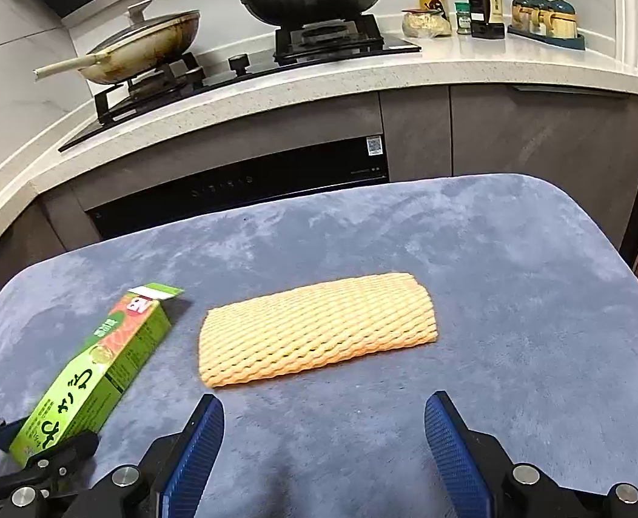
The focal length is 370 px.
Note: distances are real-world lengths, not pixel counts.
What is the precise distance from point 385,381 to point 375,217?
157mm

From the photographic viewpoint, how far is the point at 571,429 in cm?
14.4

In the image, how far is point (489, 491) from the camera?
0.059 meters

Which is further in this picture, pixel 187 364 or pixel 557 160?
pixel 557 160

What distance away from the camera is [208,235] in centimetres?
33.9

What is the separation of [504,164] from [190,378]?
0.644 meters

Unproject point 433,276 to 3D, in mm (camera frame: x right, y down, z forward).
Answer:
(77, 11, 247)

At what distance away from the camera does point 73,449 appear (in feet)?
0.535

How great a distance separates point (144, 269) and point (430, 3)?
1020 millimetres

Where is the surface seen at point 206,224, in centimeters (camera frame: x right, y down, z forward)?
(-10.9, -3.5, 35.7)

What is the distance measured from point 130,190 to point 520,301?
0.656m

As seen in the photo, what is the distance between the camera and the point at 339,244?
29.1cm

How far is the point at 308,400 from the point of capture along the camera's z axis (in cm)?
19.1

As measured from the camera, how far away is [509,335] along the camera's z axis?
0.198 meters

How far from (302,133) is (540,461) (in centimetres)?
56.4

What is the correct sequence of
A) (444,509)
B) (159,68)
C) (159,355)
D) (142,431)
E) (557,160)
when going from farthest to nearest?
(159,68) > (557,160) > (159,355) > (142,431) > (444,509)

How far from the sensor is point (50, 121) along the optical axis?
801 millimetres

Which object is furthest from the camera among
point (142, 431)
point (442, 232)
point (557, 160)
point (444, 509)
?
point (557, 160)

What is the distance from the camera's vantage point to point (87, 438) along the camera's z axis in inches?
6.96

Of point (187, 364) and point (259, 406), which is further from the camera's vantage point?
point (187, 364)

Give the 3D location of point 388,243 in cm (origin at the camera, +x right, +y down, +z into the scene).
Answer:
(5.2, -1.2, 28.2)

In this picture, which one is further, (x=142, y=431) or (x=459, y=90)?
(x=459, y=90)

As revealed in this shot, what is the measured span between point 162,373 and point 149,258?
0.146m
